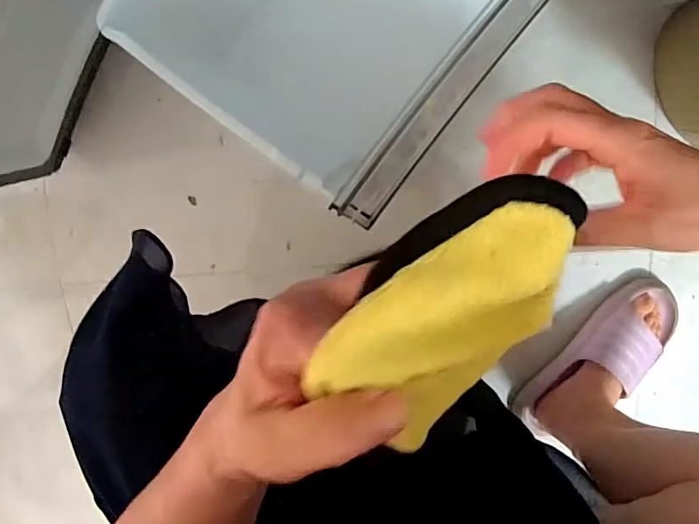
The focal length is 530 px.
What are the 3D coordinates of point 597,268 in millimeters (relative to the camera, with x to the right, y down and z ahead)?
(300, 7, 595)

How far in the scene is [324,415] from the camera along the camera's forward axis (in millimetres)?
170

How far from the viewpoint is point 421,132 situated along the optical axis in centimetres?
38.5

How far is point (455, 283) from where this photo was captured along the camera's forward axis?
0.164 m

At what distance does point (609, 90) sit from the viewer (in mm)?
529

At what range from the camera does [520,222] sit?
0.534 feet

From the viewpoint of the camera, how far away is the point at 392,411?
0.563 ft

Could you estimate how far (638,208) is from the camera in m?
0.221

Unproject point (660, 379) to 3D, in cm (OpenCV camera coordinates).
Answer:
(42.1, 16.6, 62.4)

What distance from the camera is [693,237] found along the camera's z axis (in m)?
0.214

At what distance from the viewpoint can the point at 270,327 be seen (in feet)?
0.623
